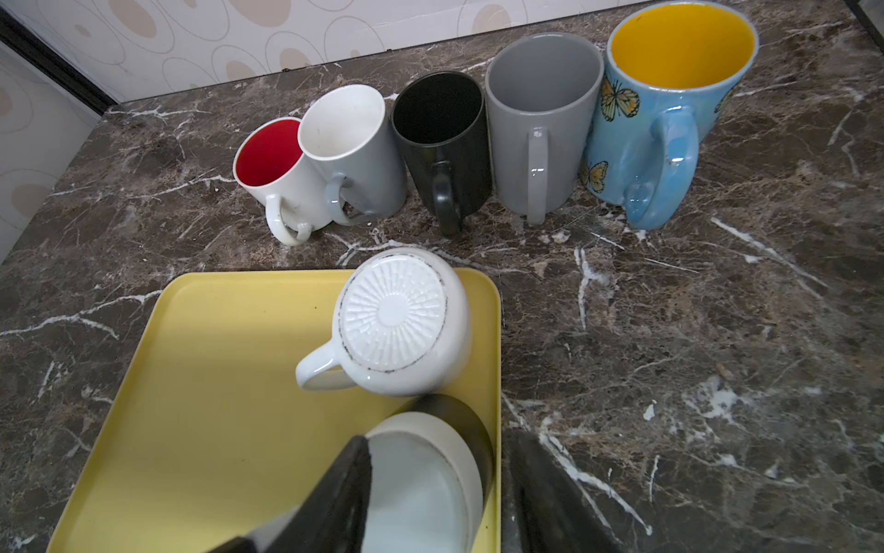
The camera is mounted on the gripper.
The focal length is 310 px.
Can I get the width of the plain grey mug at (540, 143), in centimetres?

7.6 cm

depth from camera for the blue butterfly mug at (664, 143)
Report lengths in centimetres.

19.2 cm

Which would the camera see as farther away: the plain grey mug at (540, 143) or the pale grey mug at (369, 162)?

the pale grey mug

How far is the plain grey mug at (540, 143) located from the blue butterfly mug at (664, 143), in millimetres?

74 mm

